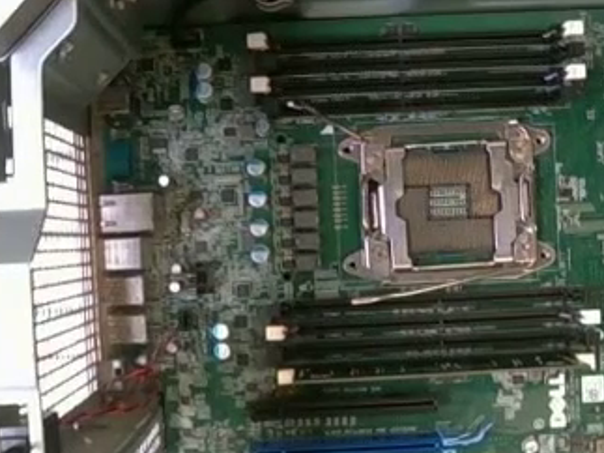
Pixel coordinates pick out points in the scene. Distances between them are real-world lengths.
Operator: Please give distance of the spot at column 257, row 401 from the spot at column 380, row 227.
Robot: 0.102 metres or so.
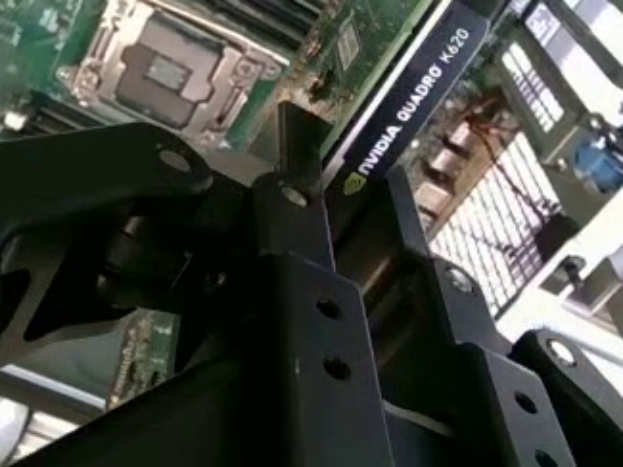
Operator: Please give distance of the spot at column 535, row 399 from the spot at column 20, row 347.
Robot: 0.063 metres or so.
